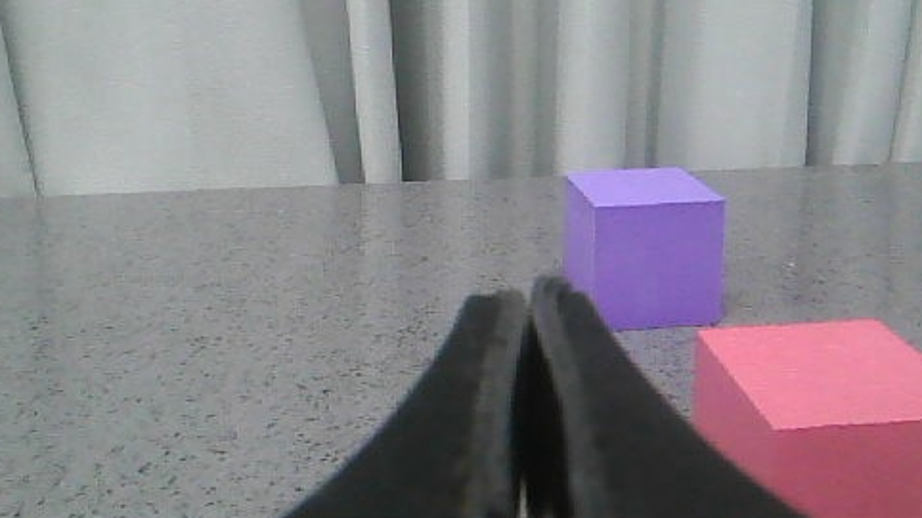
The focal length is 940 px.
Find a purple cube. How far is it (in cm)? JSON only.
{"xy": [647, 243], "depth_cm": 41.8}
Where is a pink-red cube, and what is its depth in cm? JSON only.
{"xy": [848, 440], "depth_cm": 23.6}
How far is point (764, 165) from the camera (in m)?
0.718
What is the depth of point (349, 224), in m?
0.578
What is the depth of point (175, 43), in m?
0.635
